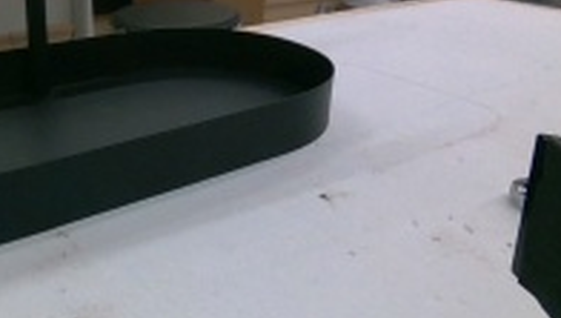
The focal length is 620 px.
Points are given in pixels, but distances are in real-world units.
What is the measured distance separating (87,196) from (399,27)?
409 mm

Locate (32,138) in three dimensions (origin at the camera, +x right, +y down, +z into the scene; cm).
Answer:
(-13.2, -1.0, 31.6)

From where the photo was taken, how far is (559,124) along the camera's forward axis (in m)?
0.385

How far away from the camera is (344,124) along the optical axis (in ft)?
1.194

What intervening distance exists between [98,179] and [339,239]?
99 millimetres

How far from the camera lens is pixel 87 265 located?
221mm

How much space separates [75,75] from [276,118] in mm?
154

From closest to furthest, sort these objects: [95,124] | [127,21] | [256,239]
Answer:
[256,239], [95,124], [127,21]

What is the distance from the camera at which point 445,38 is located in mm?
555

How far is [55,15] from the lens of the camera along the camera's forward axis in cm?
191.1

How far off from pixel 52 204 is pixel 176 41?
0.211m

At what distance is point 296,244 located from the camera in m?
0.246

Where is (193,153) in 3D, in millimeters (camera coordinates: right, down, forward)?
(-40, -3, 276)

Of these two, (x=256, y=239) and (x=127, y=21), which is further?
(x=127, y=21)

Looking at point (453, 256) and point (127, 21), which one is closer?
point (453, 256)

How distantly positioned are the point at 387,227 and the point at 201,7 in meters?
1.302

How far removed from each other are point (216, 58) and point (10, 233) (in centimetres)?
22.8

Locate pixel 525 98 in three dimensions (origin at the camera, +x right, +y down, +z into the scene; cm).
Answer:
(15.2, -3.9, 42.0)

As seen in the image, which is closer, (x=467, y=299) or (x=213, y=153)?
(x=467, y=299)

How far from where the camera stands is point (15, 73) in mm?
349

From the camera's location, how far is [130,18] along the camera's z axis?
1375mm

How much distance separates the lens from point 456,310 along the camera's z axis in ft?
0.721

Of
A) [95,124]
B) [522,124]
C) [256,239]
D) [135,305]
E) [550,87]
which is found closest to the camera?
[135,305]
